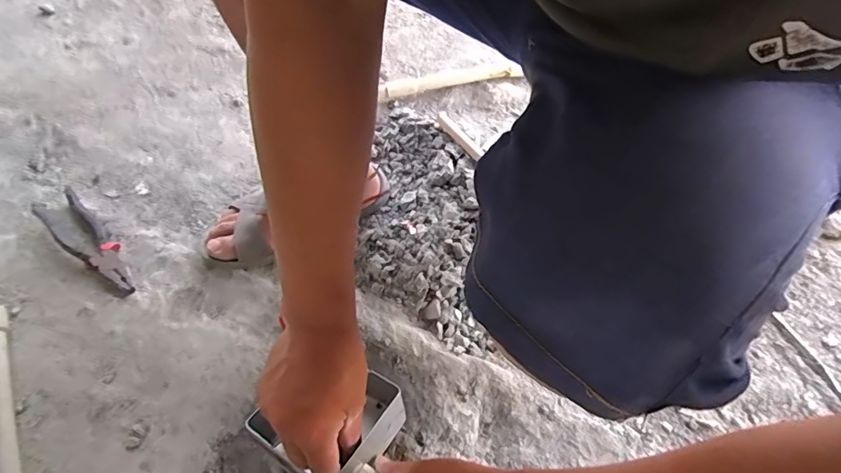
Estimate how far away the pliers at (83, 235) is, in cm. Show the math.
Edges: (39, 203), (126, 295)
Actual size across the line of sight ≈ 16.9 cm
Size in the image = √((126 − 39)² + (295 − 203)²) = 127 px
Focal length ≈ 460 px
Distance from the camera = focal length × actual size / size in the image = 460 × 16.9 / 127 = 61.2 cm
